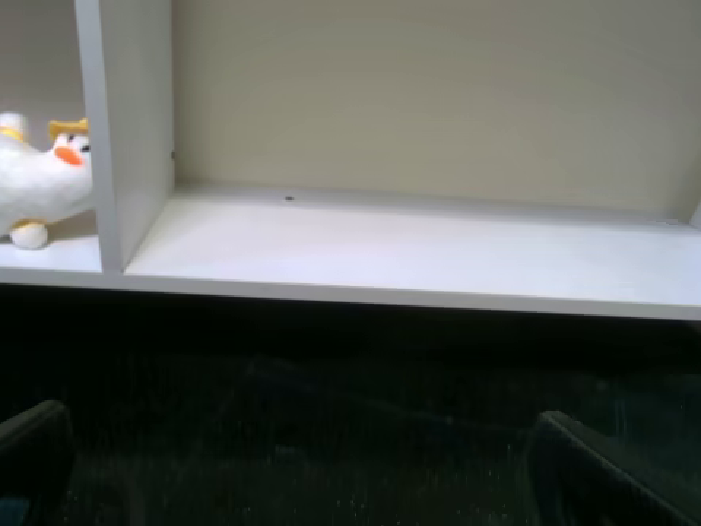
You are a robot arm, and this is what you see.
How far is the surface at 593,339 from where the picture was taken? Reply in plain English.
The depth is 19.9 inches.
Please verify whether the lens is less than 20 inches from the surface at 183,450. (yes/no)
Yes
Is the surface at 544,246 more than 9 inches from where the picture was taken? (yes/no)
Yes
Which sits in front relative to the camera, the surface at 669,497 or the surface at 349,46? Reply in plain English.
The surface at 669,497, by the look of it.
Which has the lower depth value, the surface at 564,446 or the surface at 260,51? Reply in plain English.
It's the surface at 564,446.
